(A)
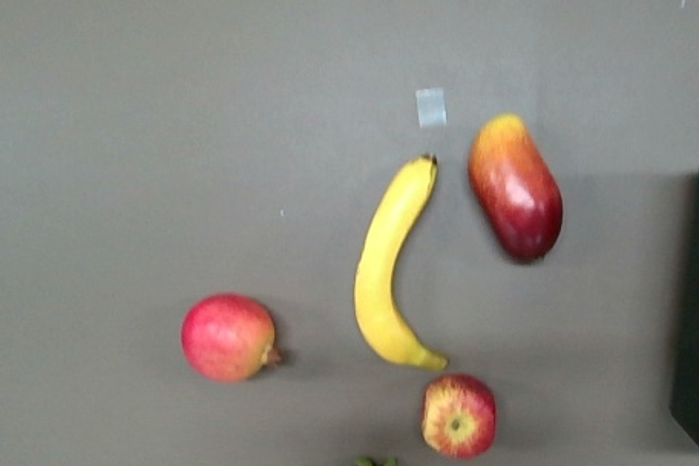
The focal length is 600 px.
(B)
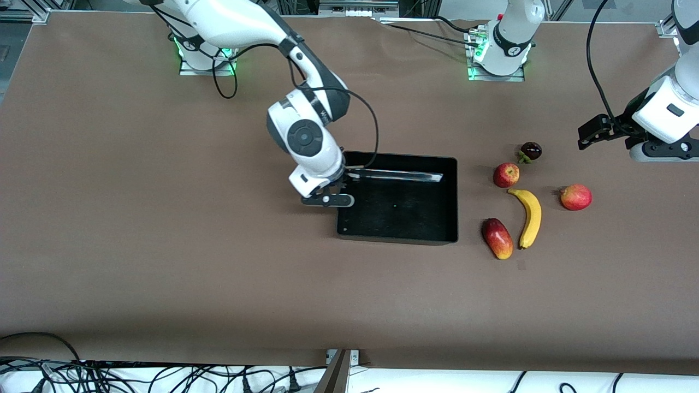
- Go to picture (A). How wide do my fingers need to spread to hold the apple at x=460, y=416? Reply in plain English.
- The breadth of the apple at x=460, y=416 is about 6 cm.
